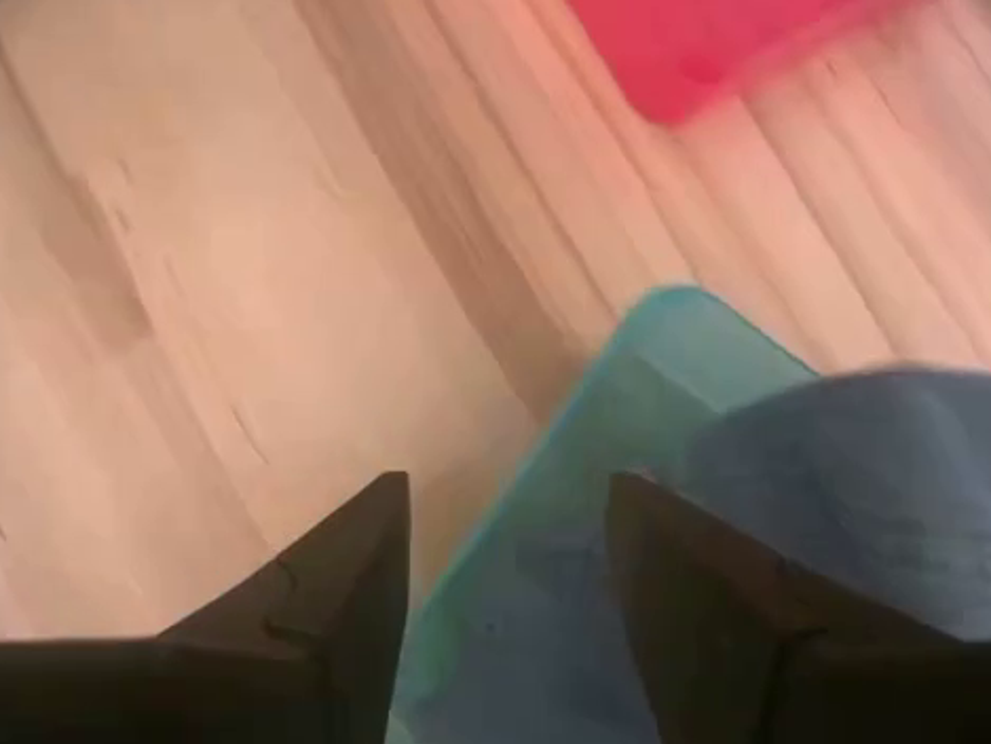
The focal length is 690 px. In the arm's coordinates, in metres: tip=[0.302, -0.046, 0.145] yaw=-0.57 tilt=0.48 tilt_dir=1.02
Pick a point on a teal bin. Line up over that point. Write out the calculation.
Teal bin: at (558, 491)
Going straight down, the gripper lands at: (485, 479)
Error right in the picture ≈ 0.020 m
Error up in the picture ≈ -0.002 m
Picture right, in the arm's axes = (cos(yaw), sin(yaw)) = (cos(-0.57), sin(-0.57)) = (0.842, -0.540)
Picture up, in the arm's axes = (-sin(yaw), cos(yaw)) = (0.540, 0.842)
Move = error right · picture right + error up · picture up = 0.020 · (0.842, -0.540) + (-0.002) · (0.540, 0.842) = (0.016, -0.012) m
New position = tip + move = (0.302, -0.046) + (0.016, -0.012) = (0.318, -0.058) m
Length of the move = √(0.016² + (-0.012)²) = 0.02000 m
Lined up to begin with (within 0.02 m)? 0.02000 ≥ 0.02, so no
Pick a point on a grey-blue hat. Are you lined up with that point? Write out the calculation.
Grey-blue hat: at (869, 476)
Going straight down, the gripper lands at: (485, 479)
Error right in the picture ≈ 0.090 m
Error up in the picture ≈ 0.003 m
Picture right, in the arm's axes = (cos(yaw), sin(yaw)) = (cos(-0.57), sin(-0.57)) = (0.842, -0.540)
Picture up, in the arm's axes = (-sin(yaw), cos(yaw)) = (0.540, 0.842)
Move = error right · picture right + error up · picture up = 0.090 · (0.842, -0.540) + 0.003 · (0.540, 0.842) = (0.077, -0.046) m
New position = tip + move = (0.302, -0.046) + (0.077, -0.046) = (0.379, -0.092) m
Length of the move = √(0.077² + (-0.046)²) = 0.090 m
Lined up (within 0.02 m)? 0.090 ≥ 0.02, so no
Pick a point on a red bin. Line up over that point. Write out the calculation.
Red bin: at (734, 43)
Going straight down, the gripper lands at: (485, 479)
Error right in the picture ≈ 0.105 m
Error up in the picture ≈ 0.181 m
Picture right, in the arm's axes = (cos(yaw), sin(yaw)) = (cos(-0.57), sin(-0.57)) = (0.842, -0.540)
Picture up, in the arm's axes = (-sin(yaw), cos(yaw)) = (0.540, 0.842)
Move = error right · picture right + error up · picture up = 0.105 · (0.842, -0.540) + 0.181 · (0.540, 0.842) = (0.186, 0.096) m
New position = tip + move = (0.302, -0.046) + (0.186, 0.096) = (0.488, 0.050) m
Length of the move = √(0.186² + 0.096²) = 0.209 m
Lined up to begin with (within 0.02 m)? 0.209 ≥ 0.02, so no
